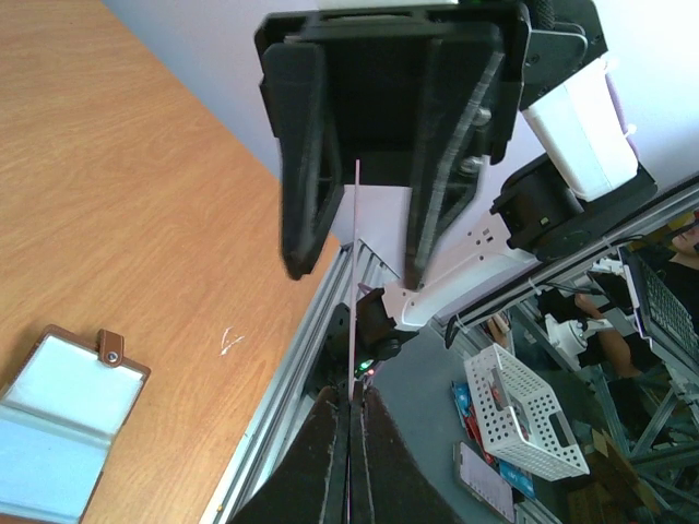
<question>is the spot at pixel (245, 322) further away than 1000 millimetres from cam</question>
<answer>No</answer>
<question>Is the spot at pixel (131, 233) farther from the camera than the spot at pixel (600, 64), or is it the other way around?</question>
<answer>The spot at pixel (131, 233)</answer>
<question>Depth order question: does the spot at pixel (580, 427) come after the spot at pixel (248, 190) going away from the camera?</question>
<answer>Yes</answer>
<question>What's the distance from my viewpoint to the spot at pixel (504, 325) (mm)? Roughly is fine. Say it as you would aloud.</question>
<answer>One thousand one hundred twenty millimetres</answer>
<question>what depth is the spot at pixel (452, 149) at
Give it in mm. Roughly is fine. Say it as you would aloud.</question>
<answer>One hundred twenty-six millimetres</answer>
<question>What is the distance between the spot at pixel (245, 322) and the spot at pixel (600, 64), measured point to point (mm)? Roughly is fine. Say it as you would aloud.</question>
<answer>Four hundred eighty-two millimetres</answer>
